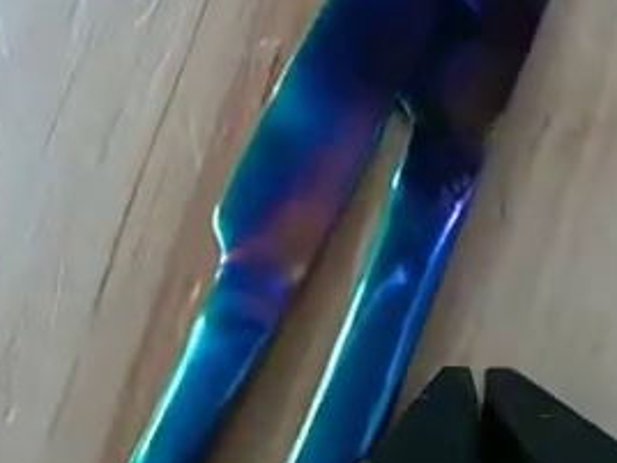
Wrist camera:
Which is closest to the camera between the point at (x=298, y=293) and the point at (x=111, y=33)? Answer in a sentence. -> In the depth comparison of the point at (x=298, y=293) and the point at (x=111, y=33), the closer one is the point at (x=298, y=293).
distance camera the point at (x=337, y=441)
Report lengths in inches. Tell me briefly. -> The depth of the point at (x=337, y=441) is 4.4 inches.
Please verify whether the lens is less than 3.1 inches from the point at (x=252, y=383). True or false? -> False
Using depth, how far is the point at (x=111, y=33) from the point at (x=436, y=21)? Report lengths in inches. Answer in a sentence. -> Between the point at (x=111, y=33) and the point at (x=436, y=21), the distance is 2.5 inches.
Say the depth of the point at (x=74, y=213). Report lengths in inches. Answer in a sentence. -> The photo places the point at (x=74, y=213) at a depth of 5.5 inches.
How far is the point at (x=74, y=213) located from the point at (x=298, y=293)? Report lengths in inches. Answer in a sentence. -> The point at (x=74, y=213) and the point at (x=298, y=293) are 1.8 inches apart.
